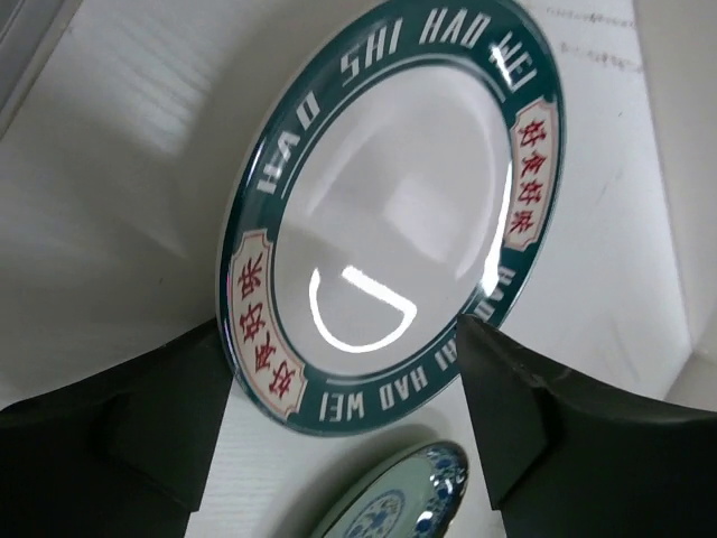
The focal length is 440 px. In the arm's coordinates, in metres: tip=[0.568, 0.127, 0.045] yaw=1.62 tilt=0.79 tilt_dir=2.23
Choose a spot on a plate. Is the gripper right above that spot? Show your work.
Plate: pixel (394, 196)
Spot straight below the gripper: (307, 297)
Offset right in the image ≈ 0.044 m
Offset up in the image ≈ 0.031 m
Image right, in the arm's axes = (cos(yaw), sin(yaw)) = (cos(1.62), sin(1.62)) = (-0.049, 0.999)
Image up, in the arm's axes = (-sin(yaw), cos(yaw)) = (-0.999, -0.049)
Move = offset right × image right + offset up × image up = 0.044 × (-0.049, 0.999) + 0.031 × (-0.999, -0.049) = (-0.033, 0.042) m
New position = tip + move = (0.568, 0.127) + (-0.033, 0.042) = (0.535, 0.169) m
Distance to move = √((-0.033)² + 0.042²) = 0.053 m
Lined up (within 0.02 m)? 0.053 ≥ 0.02, so no
